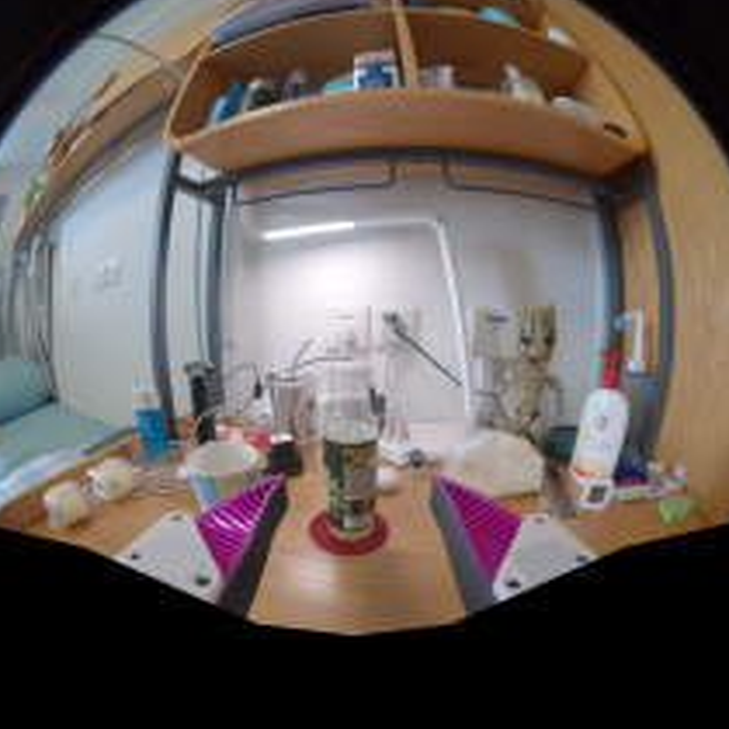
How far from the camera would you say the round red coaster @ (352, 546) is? ~275 mm
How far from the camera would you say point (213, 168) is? ~421 mm
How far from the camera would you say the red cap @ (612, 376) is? ~306 mm
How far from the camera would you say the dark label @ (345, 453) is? ~231 mm
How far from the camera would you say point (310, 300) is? ~599 mm
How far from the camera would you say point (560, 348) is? ~535 mm
